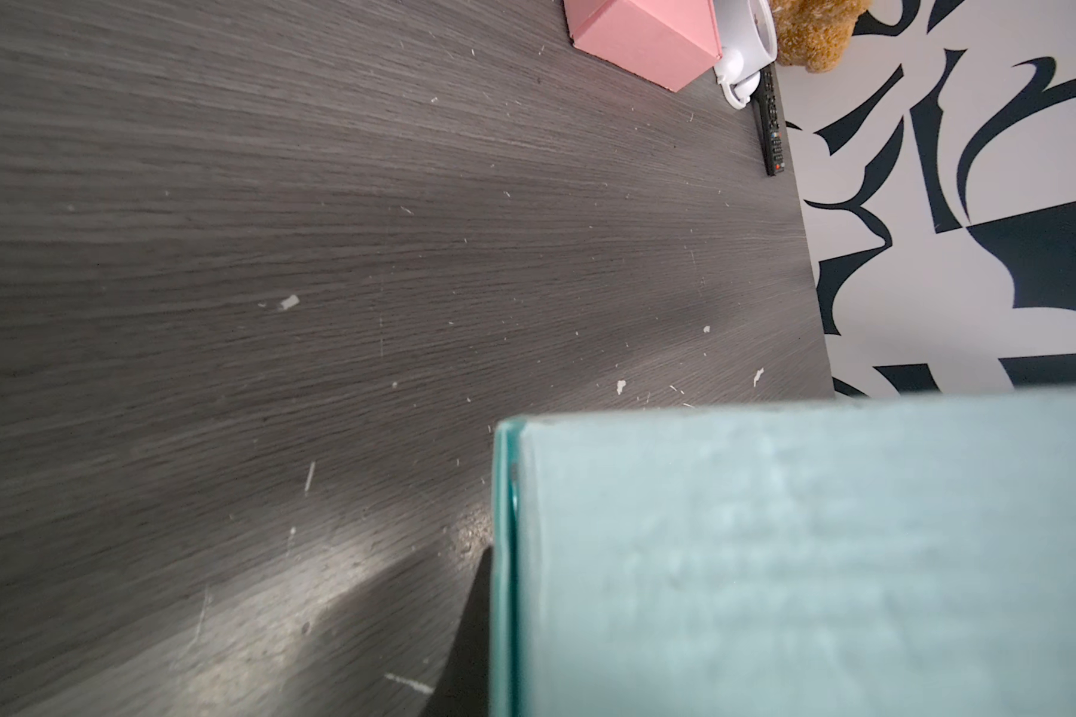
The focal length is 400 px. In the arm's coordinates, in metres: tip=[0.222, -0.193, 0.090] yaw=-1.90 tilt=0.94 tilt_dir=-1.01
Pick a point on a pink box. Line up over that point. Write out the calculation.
Pink box: at (655, 38)
Spot straight below the gripper: (383, 522)
Offset right in the image: about 0.162 m
Offset up in the image: about 0.285 m
Image right, in the arm's axes = (cos(yaw), sin(yaw)) = (cos(-1.90), sin(-1.90)) = (-0.323, -0.946)
Image up, in the arm's axes = (-sin(yaw), cos(yaw)) = (0.946, -0.323)
Move = offset right * image right + offset up * image up = 0.162 * (-0.323, -0.946) + 0.285 * (0.946, -0.323) = (0.217, -0.245) m
New position = tip + move = (0.222, -0.193) + (0.217, -0.245) = (0.439, -0.438) m
Distance to move = sqrt(0.217^2 + (-0.245)^2) = 0.327 m
Lined up before the move (within 0.02 m)? 0.327 >= 0.02, so no
